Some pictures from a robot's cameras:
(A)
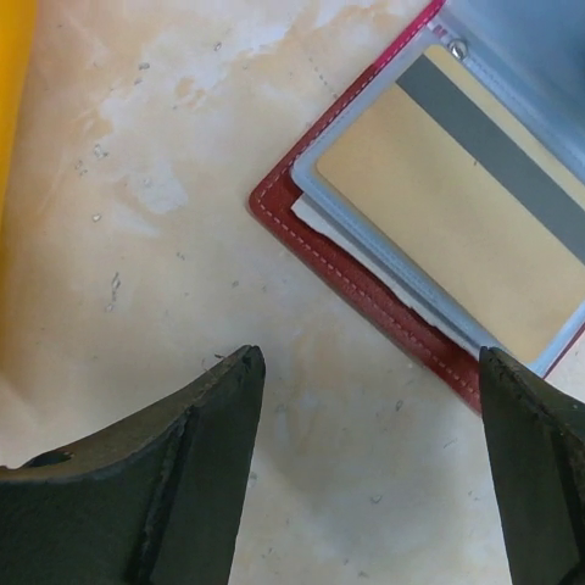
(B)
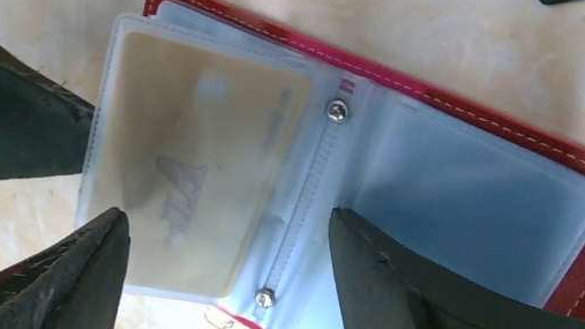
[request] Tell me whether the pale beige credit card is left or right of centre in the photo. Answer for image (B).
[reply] left
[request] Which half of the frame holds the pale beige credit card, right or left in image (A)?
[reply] right
